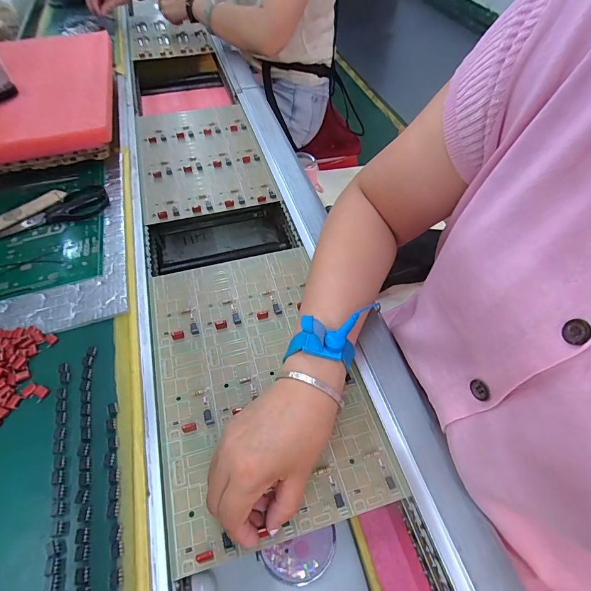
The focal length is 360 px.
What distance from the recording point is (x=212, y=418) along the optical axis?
0.323 metres

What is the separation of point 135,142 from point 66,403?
1.424 feet

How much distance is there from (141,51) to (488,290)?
90.5 cm

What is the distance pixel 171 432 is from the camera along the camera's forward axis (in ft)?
1.036

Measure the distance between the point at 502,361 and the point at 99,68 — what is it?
0.671 meters

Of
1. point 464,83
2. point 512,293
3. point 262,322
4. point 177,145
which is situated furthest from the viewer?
point 177,145

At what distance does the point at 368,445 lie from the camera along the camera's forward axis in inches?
12.32

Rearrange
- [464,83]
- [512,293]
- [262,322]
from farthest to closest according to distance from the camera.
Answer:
[262,322] > [464,83] > [512,293]

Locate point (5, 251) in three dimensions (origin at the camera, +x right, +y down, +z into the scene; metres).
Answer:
(-0.339, -0.051, 0.422)

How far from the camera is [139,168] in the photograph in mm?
543

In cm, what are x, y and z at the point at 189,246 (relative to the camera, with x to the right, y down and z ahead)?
(-17.7, -8.2, 60.3)

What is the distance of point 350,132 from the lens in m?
1.090

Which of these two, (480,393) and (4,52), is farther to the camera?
(4,52)

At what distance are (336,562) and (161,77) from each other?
3.315ft

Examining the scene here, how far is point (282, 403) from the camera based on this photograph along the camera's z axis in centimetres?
26.0

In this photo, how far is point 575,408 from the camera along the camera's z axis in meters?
0.200

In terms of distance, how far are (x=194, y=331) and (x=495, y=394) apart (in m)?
0.276

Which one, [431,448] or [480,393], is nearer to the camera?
[480,393]

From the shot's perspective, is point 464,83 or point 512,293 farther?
point 464,83

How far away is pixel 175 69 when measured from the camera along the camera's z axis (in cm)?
87.9

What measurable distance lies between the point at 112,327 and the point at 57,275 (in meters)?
0.100

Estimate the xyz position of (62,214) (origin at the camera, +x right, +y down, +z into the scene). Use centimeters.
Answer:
(-28.9, -10.0, 44.8)

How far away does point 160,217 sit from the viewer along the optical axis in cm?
48.1
